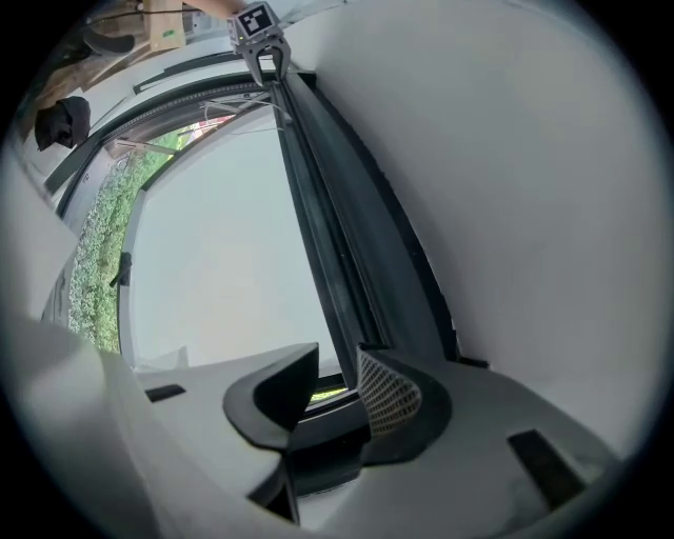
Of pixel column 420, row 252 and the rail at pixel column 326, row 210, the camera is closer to the rail at pixel column 326, row 210.
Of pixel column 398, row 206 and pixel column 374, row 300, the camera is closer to pixel column 374, row 300.
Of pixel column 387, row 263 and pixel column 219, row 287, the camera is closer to pixel column 387, row 263.
